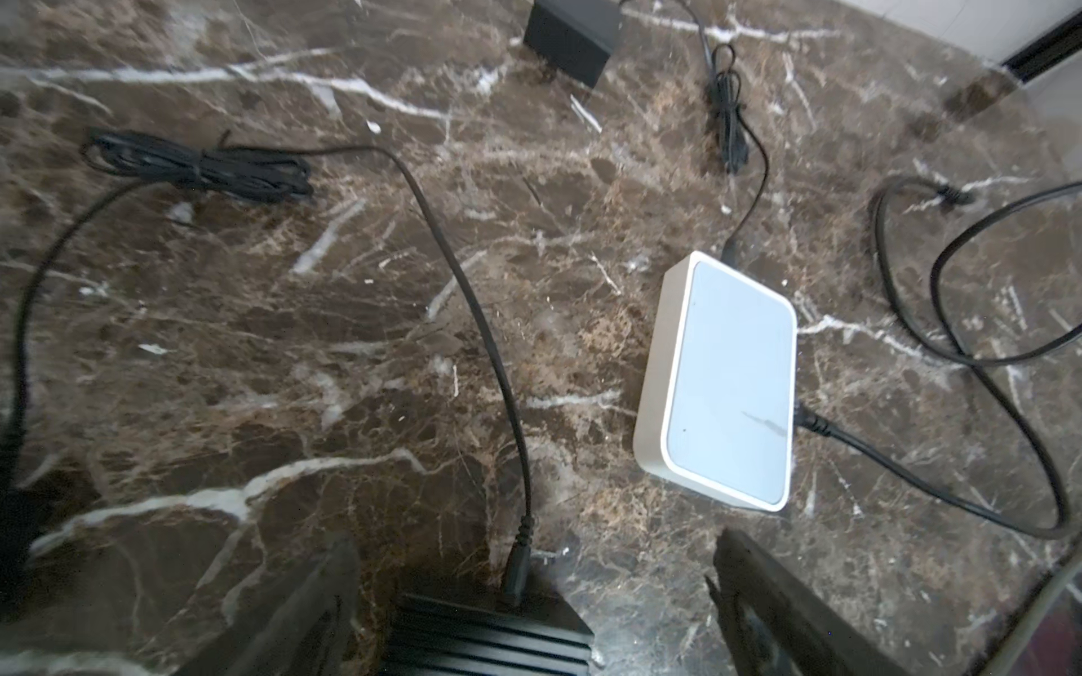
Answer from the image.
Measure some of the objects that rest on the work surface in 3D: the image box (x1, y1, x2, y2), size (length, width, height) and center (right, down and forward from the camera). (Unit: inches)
white rectangular box: [633, 252, 797, 512], [4.1, 2.9, 0.9], [3.4, 0.8, 7.5] in

